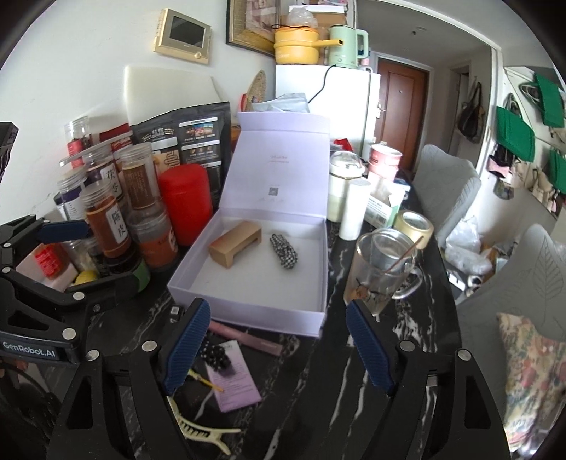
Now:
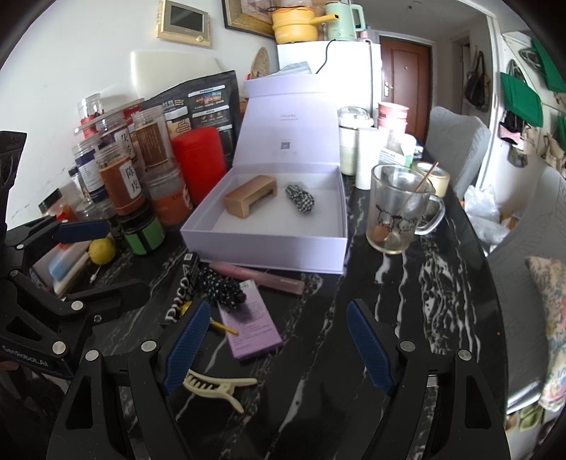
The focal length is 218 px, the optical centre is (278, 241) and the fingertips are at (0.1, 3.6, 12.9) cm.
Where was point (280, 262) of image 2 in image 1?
[261, 323]
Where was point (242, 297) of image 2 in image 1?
[227, 363]
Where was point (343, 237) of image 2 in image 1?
[321, 309]
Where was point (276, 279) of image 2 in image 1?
[257, 341]
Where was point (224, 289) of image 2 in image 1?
[211, 354]
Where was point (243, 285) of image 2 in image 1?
[227, 346]
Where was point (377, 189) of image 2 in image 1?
[358, 261]
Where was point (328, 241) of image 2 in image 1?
[306, 314]
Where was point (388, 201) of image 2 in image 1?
[368, 277]
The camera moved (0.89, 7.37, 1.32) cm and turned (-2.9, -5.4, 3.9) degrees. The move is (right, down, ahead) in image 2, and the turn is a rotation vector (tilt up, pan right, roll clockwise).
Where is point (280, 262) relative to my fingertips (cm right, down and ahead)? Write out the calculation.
In image 1: (261, 323)
Lens distortion: too large to triangulate
Depth ≈ 28.2 cm
Right of the camera = (x − centre x) × depth ÷ focal length = (280 − 278) × 28.2 ÷ 218 = 0.3 cm
Down from the camera = (y − centre y) × depth ÷ focal length = (262 − 241) × 28.2 ÷ 218 = 2.7 cm
From the fingertips = (right, down, depth) − fingertips = (0.3, 2.7, 28.2) − (0.1, 3.6, 12.9) = (0.2, -0.9, 15.3) cm
Between the fingers? no
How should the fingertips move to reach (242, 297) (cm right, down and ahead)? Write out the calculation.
In image 1: (227, 363)
Lens distortion: too large to triangulate
Depth ≈ 21.3 cm
Right of the camera ≈ -3.6 cm
Down from the camera ≈ 5.7 cm
From the fingertips = (right, down, depth) − fingertips = (-3.6, 5.7, 21.3) − (0.1, 3.6, 12.9) = (-3.7, 2.1, 8.4) cm
Between the fingers? no
